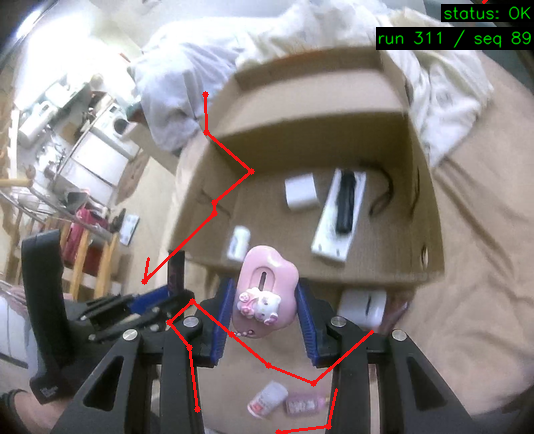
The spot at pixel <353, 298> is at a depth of 19.7 cm.
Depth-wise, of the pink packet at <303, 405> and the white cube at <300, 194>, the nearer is the pink packet.
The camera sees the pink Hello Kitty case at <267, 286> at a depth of 12.2 cm.
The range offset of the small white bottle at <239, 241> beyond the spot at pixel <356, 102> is 9.1 cm.
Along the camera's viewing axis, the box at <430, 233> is 14.2 cm out.
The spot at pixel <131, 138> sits 76.2 cm from the camera.
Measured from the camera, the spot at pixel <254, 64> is 32.8 cm away.
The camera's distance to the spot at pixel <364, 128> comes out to 20.6 cm.
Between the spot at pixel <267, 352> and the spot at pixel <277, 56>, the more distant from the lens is the spot at pixel <277, 56>.
